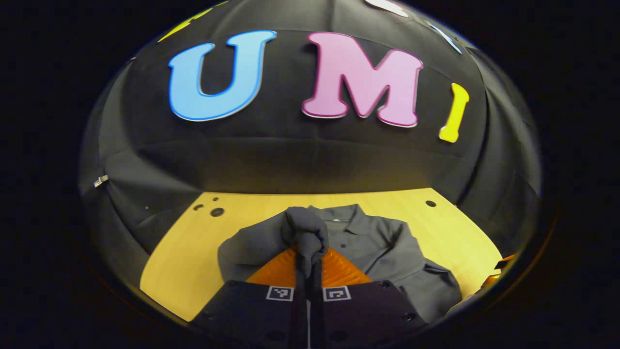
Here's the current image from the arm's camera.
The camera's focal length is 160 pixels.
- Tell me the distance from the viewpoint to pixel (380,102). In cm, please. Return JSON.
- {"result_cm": 34.3}
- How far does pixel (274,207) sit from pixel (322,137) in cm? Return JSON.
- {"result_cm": 29.9}
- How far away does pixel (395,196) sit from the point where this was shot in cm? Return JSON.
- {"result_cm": 56.1}
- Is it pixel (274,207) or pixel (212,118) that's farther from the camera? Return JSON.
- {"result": "pixel (274,207)"}
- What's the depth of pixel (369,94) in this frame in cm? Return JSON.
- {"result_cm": 32.9}
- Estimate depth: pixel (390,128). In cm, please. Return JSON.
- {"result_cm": 39.3}
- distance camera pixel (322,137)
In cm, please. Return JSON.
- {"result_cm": 41.4}
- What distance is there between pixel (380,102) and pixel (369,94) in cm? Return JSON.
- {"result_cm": 4.1}
